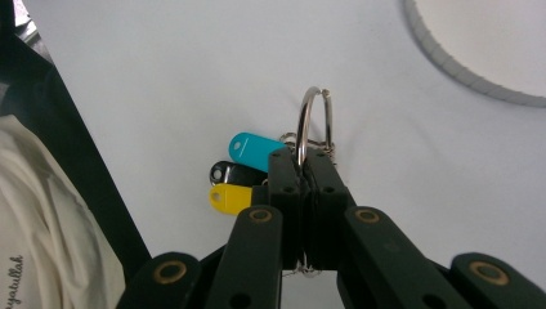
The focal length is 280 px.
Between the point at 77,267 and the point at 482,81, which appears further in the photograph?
the point at 77,267

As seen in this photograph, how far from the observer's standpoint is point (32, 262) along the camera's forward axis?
0.271 m

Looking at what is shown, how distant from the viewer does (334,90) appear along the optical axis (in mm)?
190

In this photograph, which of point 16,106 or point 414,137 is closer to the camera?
point 414,137

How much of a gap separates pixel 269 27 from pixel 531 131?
17.7 cm

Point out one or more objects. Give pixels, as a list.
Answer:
- metal key ring (313,116)

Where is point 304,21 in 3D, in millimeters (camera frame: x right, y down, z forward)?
(23, -94, 198)

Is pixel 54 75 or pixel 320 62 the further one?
pixel 54 75

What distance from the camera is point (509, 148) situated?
0.165m

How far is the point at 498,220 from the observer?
0.164 m

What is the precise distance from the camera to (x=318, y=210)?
80 millimetres

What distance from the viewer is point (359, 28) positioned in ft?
0.619

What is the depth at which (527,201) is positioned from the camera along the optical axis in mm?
162

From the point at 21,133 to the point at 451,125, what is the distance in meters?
0.462

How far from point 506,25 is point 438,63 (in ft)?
0.121

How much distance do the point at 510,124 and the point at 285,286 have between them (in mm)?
173

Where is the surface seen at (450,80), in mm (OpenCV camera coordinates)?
(111, -46, 174)

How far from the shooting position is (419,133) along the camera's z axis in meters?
0.177
